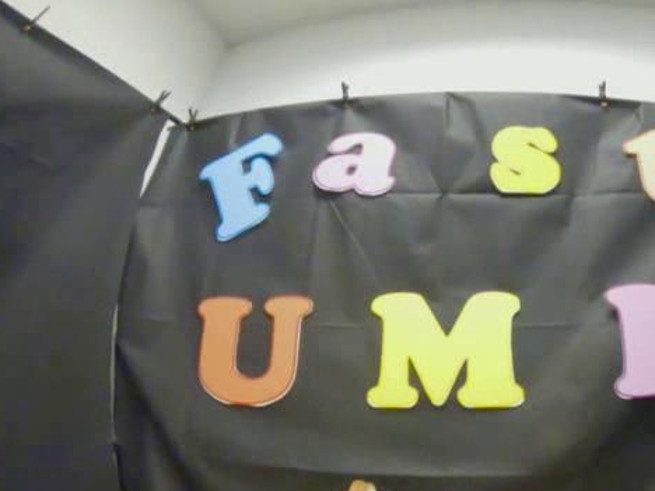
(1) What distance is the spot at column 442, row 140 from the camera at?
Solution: Around 127cm.
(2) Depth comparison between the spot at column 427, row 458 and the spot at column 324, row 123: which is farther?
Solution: Farther: the spot at column 324, row 123
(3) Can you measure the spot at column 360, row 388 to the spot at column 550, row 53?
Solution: It's about 176cm.
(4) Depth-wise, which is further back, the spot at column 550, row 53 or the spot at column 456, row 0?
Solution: The spot at column 456, row 0 lies farther out.
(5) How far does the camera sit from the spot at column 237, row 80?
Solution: The depth is 246cm.
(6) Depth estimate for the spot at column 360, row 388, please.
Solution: It's about 96cm away.
